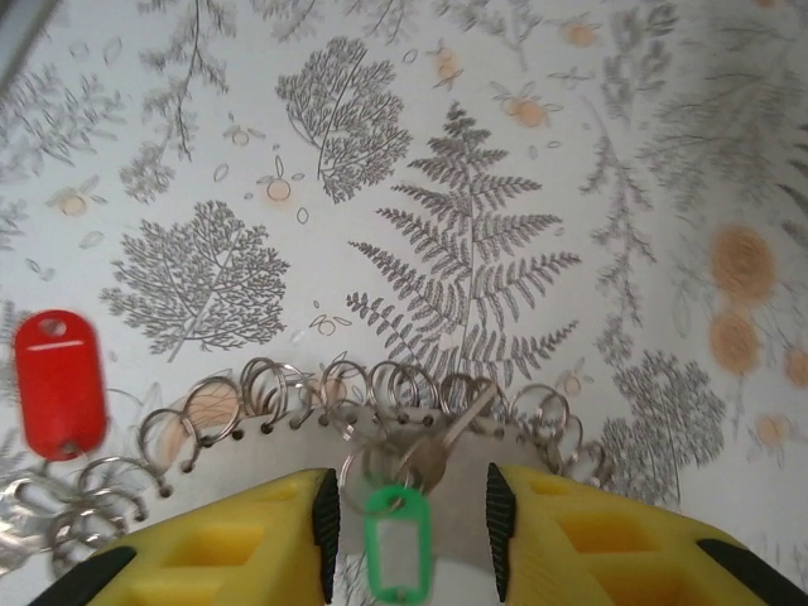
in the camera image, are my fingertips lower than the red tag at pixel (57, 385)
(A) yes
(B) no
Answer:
(A)
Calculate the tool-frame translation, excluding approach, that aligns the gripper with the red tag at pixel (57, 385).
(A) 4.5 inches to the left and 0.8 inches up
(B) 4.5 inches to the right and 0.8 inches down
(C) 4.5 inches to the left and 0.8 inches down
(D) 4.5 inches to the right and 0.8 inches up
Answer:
(C)
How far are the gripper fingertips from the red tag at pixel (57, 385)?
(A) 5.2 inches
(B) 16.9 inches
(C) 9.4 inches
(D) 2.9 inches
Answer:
(A)
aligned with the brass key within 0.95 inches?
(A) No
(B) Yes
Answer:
(A)
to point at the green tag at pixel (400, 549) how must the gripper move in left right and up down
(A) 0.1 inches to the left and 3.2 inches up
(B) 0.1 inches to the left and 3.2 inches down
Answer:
(B)
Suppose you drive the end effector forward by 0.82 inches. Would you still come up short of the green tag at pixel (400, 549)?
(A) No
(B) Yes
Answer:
(B)
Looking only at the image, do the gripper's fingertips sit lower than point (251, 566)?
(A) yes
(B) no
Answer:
(B)
